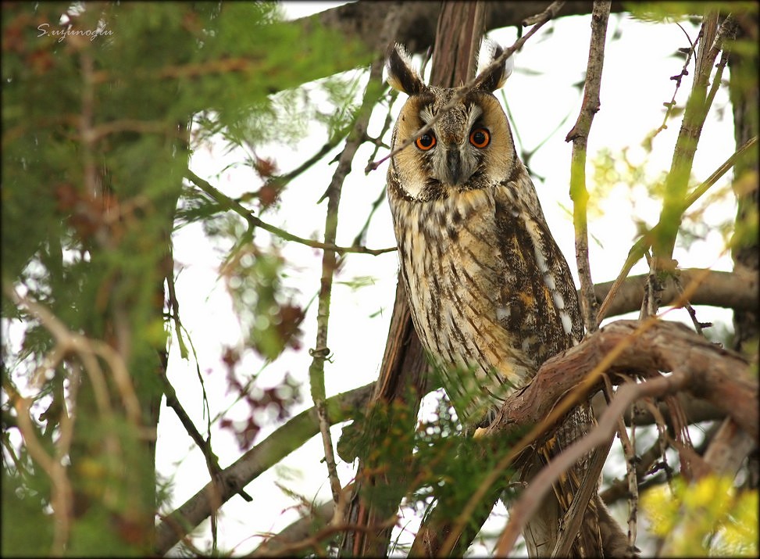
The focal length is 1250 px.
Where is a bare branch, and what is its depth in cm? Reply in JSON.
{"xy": [272, 228], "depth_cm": 92.8}
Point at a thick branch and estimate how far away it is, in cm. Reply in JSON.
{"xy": [644, 358], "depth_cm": 81.0}
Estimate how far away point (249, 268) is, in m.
0.723
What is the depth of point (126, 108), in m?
0.743
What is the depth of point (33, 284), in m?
0.754
